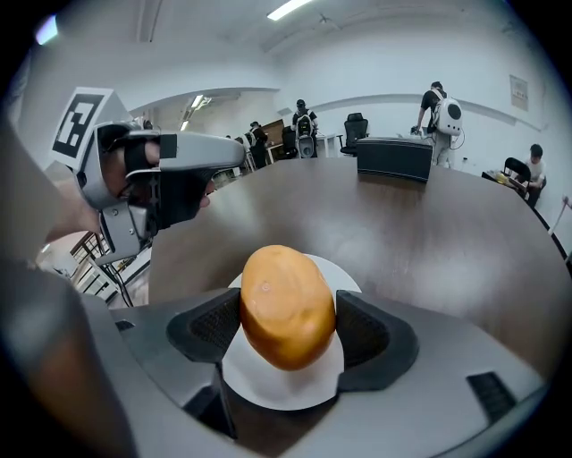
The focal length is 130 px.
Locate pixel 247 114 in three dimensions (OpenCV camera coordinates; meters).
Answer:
(-1.516, -4.255, 4.282)

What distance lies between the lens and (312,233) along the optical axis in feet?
0.74

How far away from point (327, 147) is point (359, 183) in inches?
124.99

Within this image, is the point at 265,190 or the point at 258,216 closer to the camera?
the point at 258,216

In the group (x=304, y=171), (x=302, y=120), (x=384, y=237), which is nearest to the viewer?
(x=384, y=237)

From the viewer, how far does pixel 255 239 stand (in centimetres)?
24.9

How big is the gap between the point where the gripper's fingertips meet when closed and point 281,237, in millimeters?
133

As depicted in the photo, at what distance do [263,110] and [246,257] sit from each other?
5410 millimetres

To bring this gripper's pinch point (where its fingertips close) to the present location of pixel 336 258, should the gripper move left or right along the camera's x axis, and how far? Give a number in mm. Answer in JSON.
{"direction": "right", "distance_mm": 74}

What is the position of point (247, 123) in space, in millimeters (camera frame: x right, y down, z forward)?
(-1563, -4033, 4556)

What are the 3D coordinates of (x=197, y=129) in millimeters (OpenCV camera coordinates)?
(-5444, -5862, 6369)

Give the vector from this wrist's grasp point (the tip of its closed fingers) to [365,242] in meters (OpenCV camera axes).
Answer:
(0.120, -0.028, 0.072)

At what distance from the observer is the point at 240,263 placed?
0.677ft

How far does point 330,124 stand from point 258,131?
1.98 m

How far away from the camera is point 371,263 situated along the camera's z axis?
0.494 feet

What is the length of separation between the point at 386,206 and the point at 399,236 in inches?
3.47

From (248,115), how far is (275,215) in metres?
5.94

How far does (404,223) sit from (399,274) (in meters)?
0.10

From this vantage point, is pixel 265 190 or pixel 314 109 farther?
pixel 314 109

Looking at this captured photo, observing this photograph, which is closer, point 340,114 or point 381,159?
point 381,159

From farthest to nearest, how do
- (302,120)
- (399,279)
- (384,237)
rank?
(302,120)
(384,237)
(399,279)

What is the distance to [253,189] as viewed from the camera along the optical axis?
0.51 meters

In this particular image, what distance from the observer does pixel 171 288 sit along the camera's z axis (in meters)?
0.19

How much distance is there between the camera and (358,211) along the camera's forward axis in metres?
0.24

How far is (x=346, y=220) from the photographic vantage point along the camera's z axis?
9.03 inches

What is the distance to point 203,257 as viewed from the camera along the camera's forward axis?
240 millimetres

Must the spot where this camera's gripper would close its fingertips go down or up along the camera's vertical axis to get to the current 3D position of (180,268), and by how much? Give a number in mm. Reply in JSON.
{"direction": "down", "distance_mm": 34}
